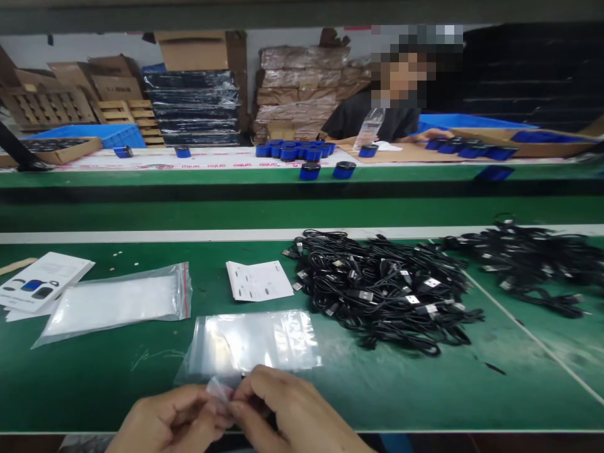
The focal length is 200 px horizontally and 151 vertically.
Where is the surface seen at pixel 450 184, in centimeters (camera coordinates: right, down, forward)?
(46.0, -18.3, 79.3)

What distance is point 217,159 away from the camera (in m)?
0.73

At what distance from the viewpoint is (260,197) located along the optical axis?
2.102 ft

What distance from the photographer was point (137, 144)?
112.6cm

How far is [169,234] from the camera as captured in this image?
0.36 m

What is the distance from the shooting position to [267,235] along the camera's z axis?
39.7 centimetres

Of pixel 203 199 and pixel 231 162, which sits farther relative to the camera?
pixel 231 162

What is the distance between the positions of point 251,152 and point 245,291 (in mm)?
783

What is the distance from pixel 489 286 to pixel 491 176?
0.62 metres

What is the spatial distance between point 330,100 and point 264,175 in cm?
291.2

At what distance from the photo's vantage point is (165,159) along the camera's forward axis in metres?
0.67

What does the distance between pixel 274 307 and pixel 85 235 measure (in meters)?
0.42

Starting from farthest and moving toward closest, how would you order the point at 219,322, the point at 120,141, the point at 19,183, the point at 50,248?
the point at 120,141 > the point at 19,183 > the point at 50,248 > the point at 219,322

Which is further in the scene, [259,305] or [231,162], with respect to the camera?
[231,162]

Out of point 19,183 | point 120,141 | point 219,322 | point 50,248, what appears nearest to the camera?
point 219,322

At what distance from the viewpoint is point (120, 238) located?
0.32 meters

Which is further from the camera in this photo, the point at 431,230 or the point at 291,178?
the point at 291,178

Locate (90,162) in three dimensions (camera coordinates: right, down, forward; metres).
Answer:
(-0.809, -0.334, 0.574)

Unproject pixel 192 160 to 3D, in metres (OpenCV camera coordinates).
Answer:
(-0.428, -0.350, 0.696)

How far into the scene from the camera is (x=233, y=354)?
0.721 feet

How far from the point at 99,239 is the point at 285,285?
0.39 meters

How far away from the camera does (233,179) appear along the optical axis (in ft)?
2.02

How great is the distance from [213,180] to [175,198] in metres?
0.15
